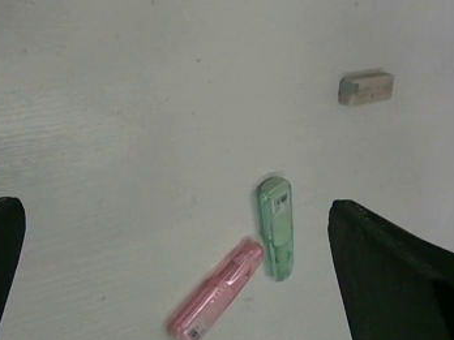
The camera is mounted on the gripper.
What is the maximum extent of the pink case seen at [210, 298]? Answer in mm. roughly 83 mm
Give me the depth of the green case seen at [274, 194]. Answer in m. roughly 0.346 m
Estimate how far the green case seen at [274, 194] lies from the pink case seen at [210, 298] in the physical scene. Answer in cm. roughly 8.1 cm
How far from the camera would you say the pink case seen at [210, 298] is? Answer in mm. roughly 337 mm
